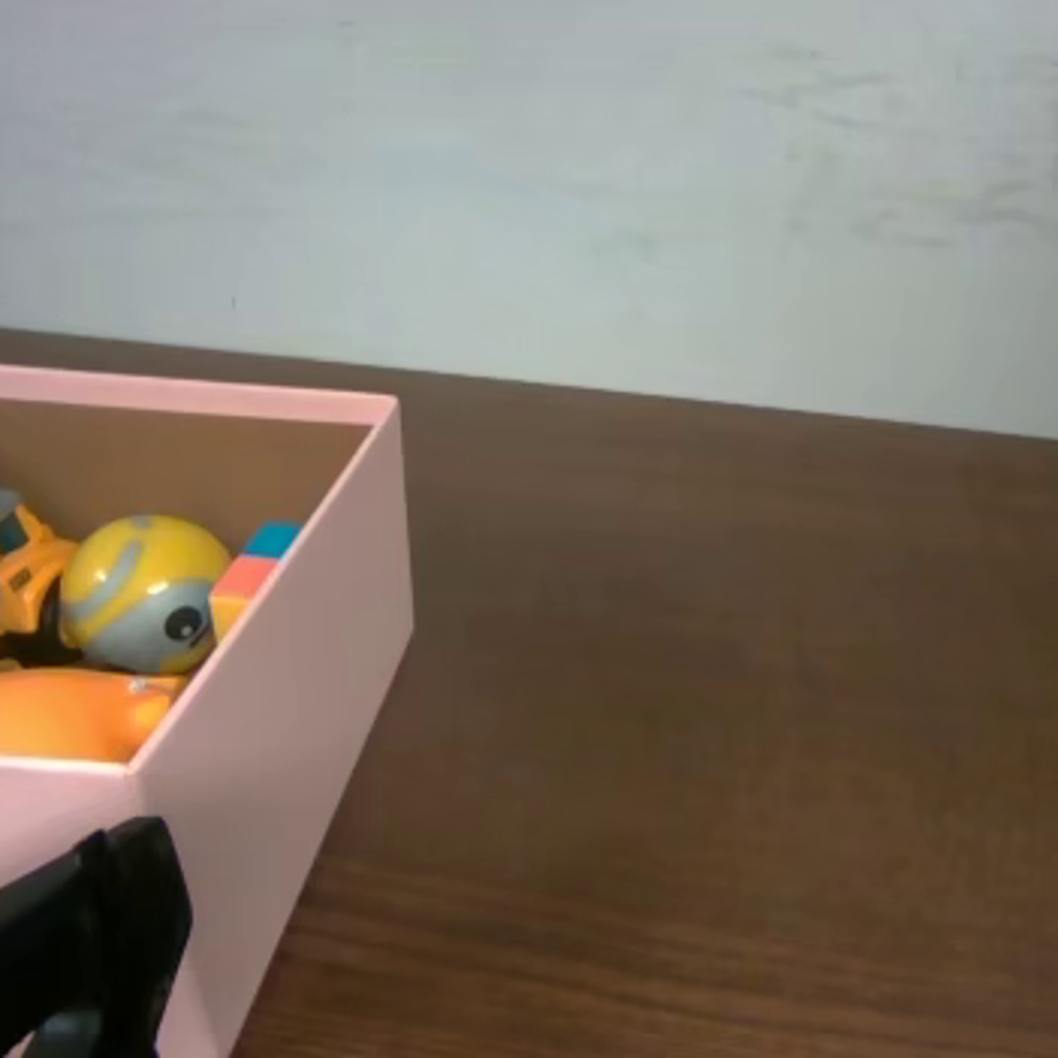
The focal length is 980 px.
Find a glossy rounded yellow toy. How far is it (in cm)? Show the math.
Pixel: (146, 565)
Opposite edges: (64, 573), (210, 608)
Apparent size = sqrt((210 - 64)^2 + (608 - 573)^2) = 150 px
True size: about 4.8 cm
Distance from the camera = focal length * true size / apparent size = 980 * 4.8 / 150 = 31.4 cm
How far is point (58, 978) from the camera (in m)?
0.08
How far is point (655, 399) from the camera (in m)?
0.62
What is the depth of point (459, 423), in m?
0.57
